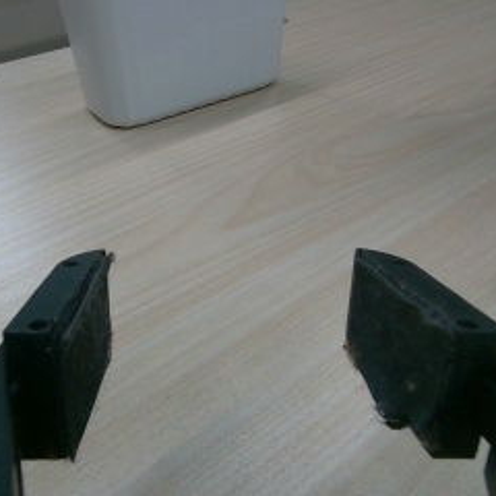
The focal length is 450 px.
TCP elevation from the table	1.9 in.
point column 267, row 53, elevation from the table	1.1 in.
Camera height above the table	5.0 in.
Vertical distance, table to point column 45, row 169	0.0 in.
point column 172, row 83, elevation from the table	0.9 in.
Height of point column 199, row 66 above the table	1.2 in.
